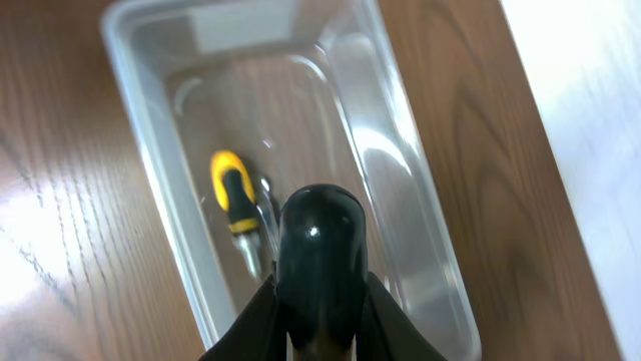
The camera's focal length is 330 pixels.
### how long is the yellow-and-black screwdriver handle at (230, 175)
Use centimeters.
7.3 cm or so.

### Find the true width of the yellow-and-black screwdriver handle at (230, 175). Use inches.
Best guess: 1.2 in.

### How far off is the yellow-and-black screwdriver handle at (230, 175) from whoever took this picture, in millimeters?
Estimated at 275 mm.

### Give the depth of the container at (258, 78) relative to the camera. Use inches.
Depth: 12.5 in.

